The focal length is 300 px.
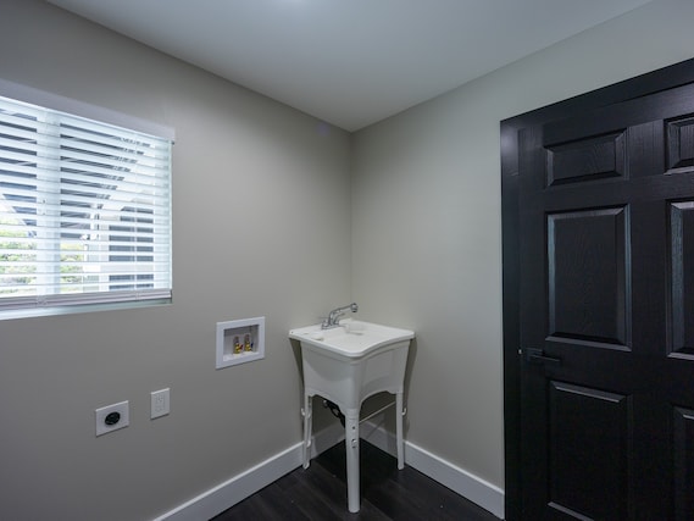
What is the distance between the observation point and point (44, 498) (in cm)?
120

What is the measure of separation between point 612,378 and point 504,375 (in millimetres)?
451

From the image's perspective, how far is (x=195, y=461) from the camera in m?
1.59

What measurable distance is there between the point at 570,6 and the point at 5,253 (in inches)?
95.1

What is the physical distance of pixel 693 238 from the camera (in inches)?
42.8

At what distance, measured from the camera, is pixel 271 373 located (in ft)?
6.27

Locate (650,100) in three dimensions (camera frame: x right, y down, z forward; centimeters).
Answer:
(119, -63, 117)

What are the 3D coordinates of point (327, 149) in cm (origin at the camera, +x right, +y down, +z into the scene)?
(-15, -84, 228)

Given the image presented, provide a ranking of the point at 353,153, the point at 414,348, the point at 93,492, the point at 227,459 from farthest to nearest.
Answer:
the point at 353,153, the point at 414,348, the point at 227,459, the point at 93,492

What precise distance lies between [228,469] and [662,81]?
2713 mm

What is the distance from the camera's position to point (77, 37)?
1.28m

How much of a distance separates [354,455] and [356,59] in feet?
6.92

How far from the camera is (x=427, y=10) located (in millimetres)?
1248

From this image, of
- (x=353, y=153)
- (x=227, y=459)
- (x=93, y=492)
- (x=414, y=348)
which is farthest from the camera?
(x=353, y=153)

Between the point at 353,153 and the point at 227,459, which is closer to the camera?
the point at 227,459

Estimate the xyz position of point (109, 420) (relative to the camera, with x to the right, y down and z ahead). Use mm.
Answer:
(-1051, 706, 1342)

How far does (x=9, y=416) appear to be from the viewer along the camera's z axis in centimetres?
114

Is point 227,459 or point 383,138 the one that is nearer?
point 227,459

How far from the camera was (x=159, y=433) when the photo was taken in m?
1.48

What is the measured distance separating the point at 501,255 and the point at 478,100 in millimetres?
894

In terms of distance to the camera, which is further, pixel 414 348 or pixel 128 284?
pixel 414 348

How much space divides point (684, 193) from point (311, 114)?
6.55 ft

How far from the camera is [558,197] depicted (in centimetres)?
138
